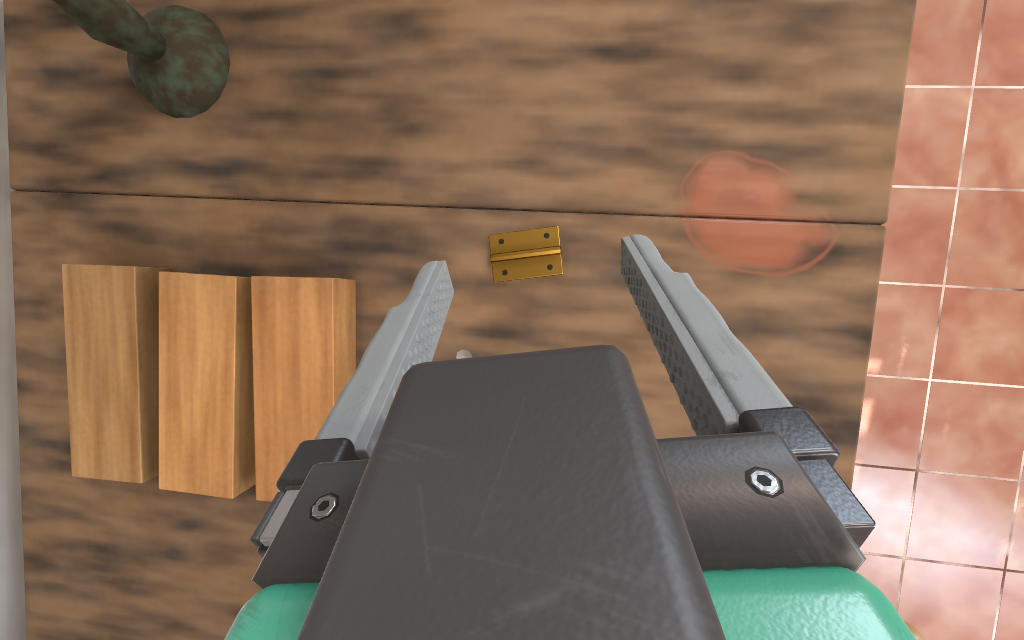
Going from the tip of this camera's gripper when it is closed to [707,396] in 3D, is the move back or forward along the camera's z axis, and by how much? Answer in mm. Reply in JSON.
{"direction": "back", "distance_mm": 84}

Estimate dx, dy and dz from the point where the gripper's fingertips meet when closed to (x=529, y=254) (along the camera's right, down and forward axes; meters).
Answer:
(0.003, -0.021, 0.092)

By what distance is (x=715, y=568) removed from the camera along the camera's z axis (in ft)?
0.152

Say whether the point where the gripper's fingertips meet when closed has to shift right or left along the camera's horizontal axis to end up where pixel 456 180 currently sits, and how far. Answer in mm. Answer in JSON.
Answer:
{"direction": "left", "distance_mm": 49}

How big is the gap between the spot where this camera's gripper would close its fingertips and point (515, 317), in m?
0.105

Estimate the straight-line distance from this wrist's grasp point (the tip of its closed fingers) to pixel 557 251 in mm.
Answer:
96

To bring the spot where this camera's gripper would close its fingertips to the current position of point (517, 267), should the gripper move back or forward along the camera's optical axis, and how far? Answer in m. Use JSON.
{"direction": "forward", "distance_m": 0.098}

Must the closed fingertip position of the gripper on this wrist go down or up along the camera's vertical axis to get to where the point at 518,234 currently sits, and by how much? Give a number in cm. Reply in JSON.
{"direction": "up", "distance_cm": 3.6}

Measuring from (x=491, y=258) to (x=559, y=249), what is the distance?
4.8 centimetres

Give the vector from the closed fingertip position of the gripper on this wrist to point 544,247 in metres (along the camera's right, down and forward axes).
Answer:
(0.013, -0.026, 0.093)

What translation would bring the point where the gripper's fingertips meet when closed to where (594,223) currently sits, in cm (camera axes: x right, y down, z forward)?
(4.8, -4.3, 9.2)

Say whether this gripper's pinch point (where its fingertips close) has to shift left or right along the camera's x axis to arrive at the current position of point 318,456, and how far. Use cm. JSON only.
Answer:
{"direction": "left", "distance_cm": 5.1}

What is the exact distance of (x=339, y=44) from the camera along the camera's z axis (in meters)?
0.269

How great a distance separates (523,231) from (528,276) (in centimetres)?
3.2

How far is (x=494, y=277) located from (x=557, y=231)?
54 mm

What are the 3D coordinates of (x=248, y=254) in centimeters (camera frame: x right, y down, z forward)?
(-20.3, -5.0, 28.7)

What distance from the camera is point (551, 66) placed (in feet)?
0.836

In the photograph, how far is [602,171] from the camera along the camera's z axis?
0.256 metres

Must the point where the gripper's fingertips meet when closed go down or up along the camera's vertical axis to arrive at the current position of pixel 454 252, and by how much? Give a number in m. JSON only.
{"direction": "up", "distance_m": 0.025}

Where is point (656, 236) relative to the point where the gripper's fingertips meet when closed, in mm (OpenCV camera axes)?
(89, -33, 88)
